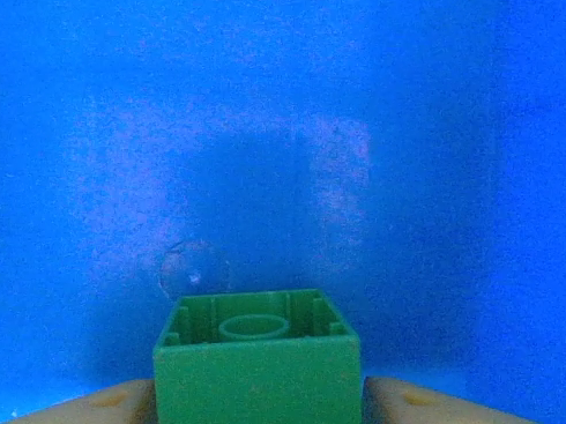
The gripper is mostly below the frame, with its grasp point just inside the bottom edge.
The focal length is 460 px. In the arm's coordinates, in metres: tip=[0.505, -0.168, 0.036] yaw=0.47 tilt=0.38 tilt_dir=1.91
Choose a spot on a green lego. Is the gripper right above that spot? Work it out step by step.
Green lego: pixel (257, 416)
Where the gripper would land: (260, 403)
Gap right in the image ≈ -0.001 m
Gap up in the image ≈ 0.009 m (measured parallel to the ground, though from here the point appears below the landing spot)
Image right, in the arm's axes = (cos(yaw), sin(yaw)) = (cos(0.47), sin(0.47)) = (0.892, 0.453)
Image up, in the arm's axes = (-sin(yaw), cos(yaw)) = (-0.453, 0.892)
Move = gap right × image right + gap up × image up = -0.001 × (0.892, 0.453) + 0.009 × (-0.453, 0.892) = (-0.005, 0.008) m
Target = tip + move = (0.505, -0.168) + (-0.005, 0.008) = (0.500, -0.160) m
Distance to move = √((-0.005)² + 0.008²) = 0.009 m
Lined up (within 0.02 m)? 0.009 < 0.02, so yes
